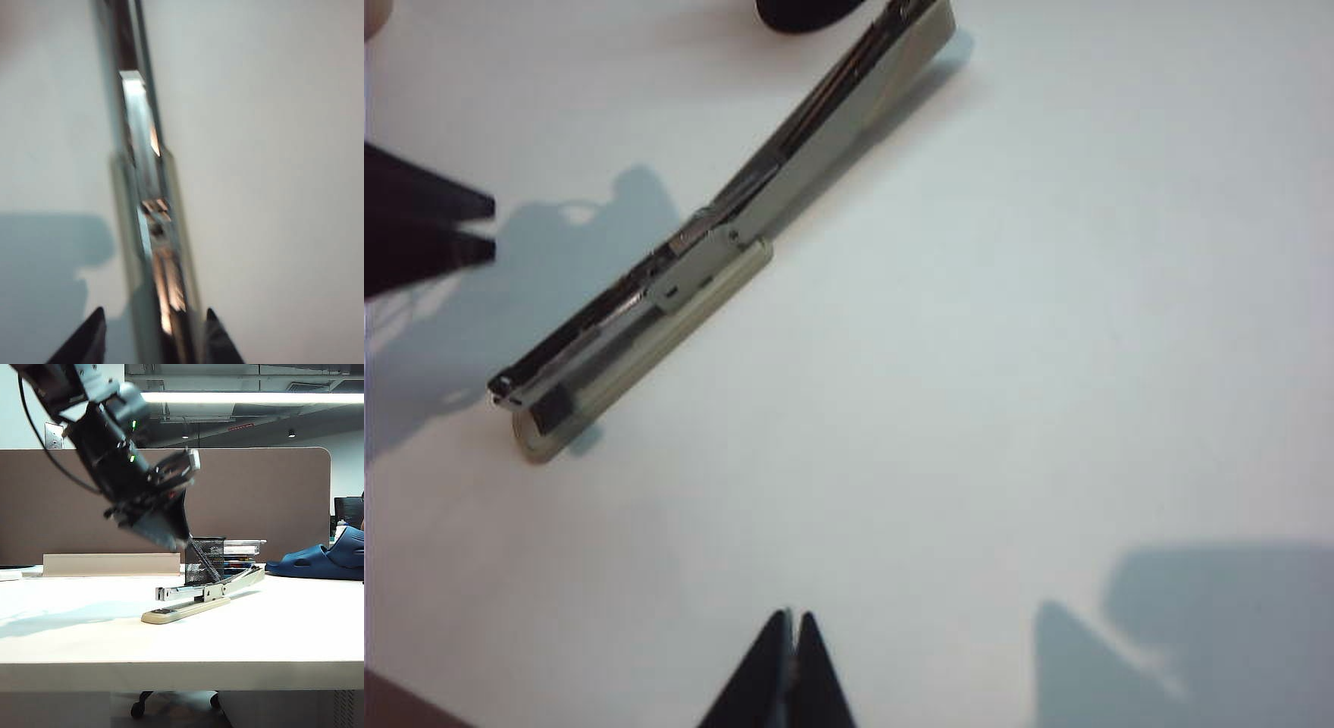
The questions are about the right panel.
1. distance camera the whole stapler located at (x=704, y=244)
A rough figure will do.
13 in
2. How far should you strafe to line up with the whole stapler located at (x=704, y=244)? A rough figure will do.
3 in left
